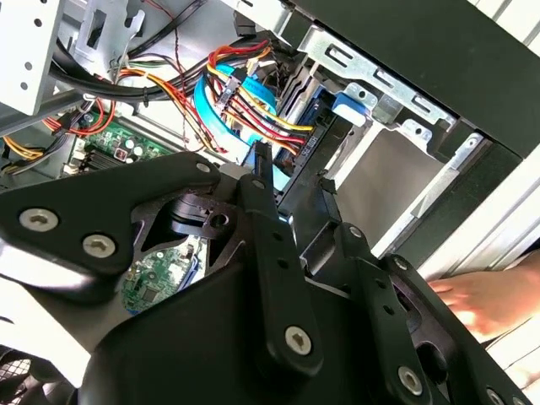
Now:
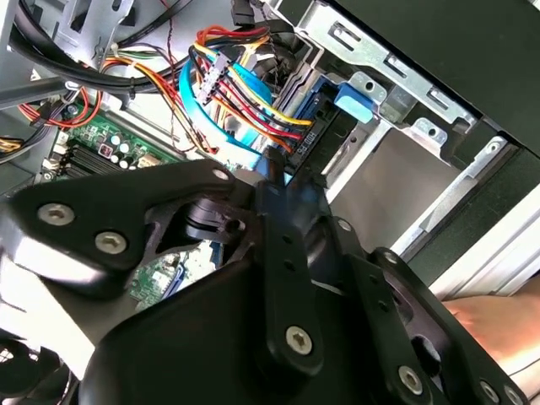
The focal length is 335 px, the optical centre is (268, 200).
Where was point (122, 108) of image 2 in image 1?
[134, 113]
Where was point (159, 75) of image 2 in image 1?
[169, 84]
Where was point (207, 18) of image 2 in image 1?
[210, 27]
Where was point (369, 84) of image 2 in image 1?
[362, 93]
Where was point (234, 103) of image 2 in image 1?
[246, 114]
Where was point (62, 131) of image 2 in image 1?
[79, 138]
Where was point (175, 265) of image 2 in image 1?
[189, 257]
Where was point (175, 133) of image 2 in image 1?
[186, 136]
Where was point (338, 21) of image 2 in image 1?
[333, 43]
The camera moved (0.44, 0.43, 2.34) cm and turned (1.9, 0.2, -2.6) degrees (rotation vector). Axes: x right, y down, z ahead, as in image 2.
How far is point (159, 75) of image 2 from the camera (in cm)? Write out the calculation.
Same point in image 1: (169, 84)
Lens distortion: small
Without the rotation = (169, 84) rotated by (-1.9, -0.2, 2.6) degrees = (174, 92)
Parallax in y = 92 − 75 = 17 px
Pixels from centre = 92 − 200 = -108 px
Depth = (focal length × move down − pixels from centre × move ahead) ÷ parallax = (335 × 0.43 − (-108) × 2.34) ÷ 17 = (144.05 − (-252.72)) ÷ 17 = 396.77 ÷ 17 = 23.3 cm
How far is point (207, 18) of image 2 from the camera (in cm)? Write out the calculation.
Same point in image 1: (210, 27)
Lens distortion: small
Without the rotation = (210, 27) rotated by (-1.9, -0.2, 2.6) degrees = (217, 38)
Parallax in y = 38 − 18 = 20 px
Pixels from centre = 38 − 200 = -162 px
Depth = (focal length × move down − pixels from centre × move ahead) ÷ parallax = (335 × 0.43 − (-162) × 2.34) ÷ 20 = (144.05 − (-379.08)) ÷ 20 = 523.13 ÷ 20 = 26.2 cm
